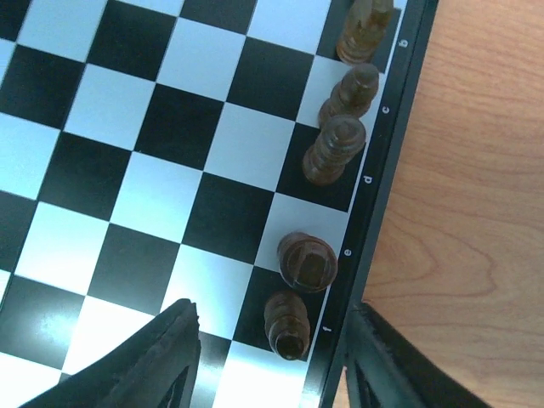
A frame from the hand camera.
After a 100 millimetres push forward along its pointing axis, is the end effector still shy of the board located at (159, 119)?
no
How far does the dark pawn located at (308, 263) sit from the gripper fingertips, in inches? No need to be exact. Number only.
1
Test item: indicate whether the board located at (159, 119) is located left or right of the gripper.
left
